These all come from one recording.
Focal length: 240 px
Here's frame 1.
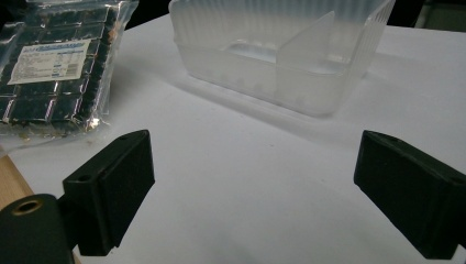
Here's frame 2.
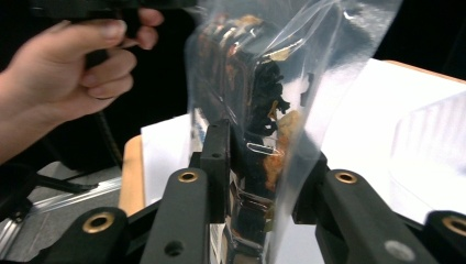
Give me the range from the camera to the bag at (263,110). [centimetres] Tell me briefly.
8.8 cm, roughly.

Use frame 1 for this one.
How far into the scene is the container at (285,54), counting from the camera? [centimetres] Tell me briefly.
Somewhere near 23.5 cm.

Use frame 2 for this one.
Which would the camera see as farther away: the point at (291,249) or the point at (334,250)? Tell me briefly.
the point at (291,249)

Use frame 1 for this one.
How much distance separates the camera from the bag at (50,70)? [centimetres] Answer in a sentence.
Its depth is about 27.5 cm.

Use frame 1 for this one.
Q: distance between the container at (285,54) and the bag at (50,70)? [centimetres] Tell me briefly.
Roughly 26.7 cm.

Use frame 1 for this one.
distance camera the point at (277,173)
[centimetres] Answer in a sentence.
Its depth is about 19.1 cm.

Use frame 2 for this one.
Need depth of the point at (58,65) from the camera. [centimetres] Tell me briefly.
Around 19.2 cm.

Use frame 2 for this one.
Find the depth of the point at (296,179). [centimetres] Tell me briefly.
Roughly 8.3 cm from the viewpoint.

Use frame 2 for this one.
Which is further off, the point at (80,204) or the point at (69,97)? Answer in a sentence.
The point at (80,204) lies farther out.

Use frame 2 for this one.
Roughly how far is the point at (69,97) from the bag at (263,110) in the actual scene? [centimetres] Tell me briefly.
Around 21.2 cm, point to point.

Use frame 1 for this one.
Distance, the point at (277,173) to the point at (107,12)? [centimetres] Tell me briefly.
Estimated: 28.9 cm.

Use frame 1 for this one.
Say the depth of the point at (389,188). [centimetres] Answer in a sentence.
That's 8.1 cm.

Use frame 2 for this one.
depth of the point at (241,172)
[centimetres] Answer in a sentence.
It's about 9.5 cm away.

